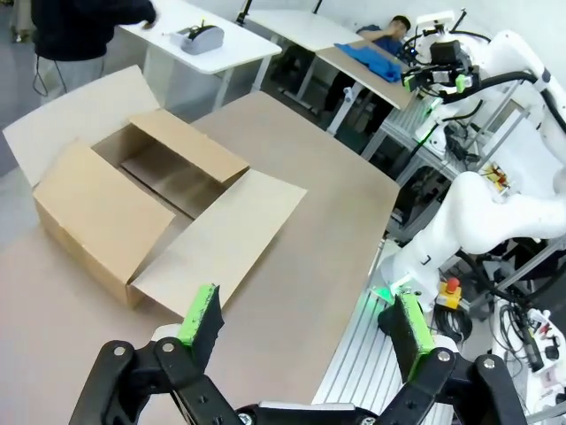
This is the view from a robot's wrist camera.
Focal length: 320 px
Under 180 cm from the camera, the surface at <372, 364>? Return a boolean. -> True
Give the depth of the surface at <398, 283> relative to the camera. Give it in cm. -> 86.6 cm.
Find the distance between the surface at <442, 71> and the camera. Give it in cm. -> 49.6 cm.
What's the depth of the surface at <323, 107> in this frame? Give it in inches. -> 112.5 in.
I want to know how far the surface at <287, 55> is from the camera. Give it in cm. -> 288.6 cm.
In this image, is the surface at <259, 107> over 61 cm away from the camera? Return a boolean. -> True
